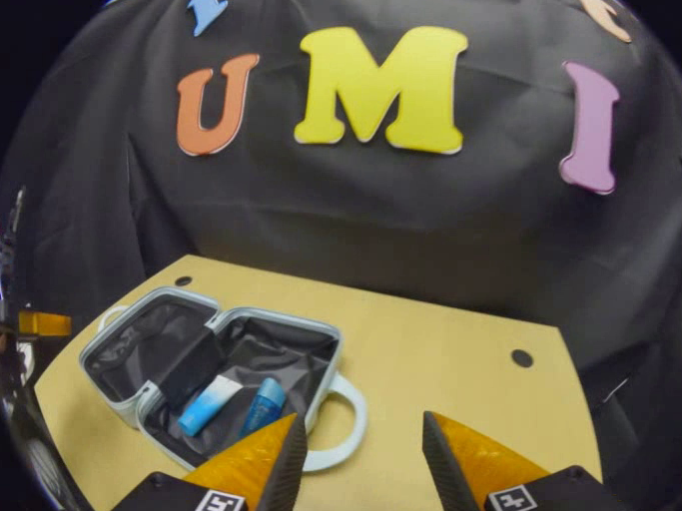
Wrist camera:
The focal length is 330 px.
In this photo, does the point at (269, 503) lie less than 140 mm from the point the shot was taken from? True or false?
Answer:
true
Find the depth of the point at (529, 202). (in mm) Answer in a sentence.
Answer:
Along the camera's viewing axis, the point at (529, 202) is 513 mm out.
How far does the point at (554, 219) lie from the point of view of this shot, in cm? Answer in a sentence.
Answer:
Measured from the camera, the point at (554, 219) is 50.3 cm away.
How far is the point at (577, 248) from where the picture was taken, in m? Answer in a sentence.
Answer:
The point at (577, 248) sits 0.500 m from the camera.
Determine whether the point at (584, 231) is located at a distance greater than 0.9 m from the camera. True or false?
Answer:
false
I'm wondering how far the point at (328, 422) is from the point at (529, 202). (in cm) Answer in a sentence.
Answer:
Going straight from the point at (529, 202) to the point at (328, 422) covers 54.8 cm.
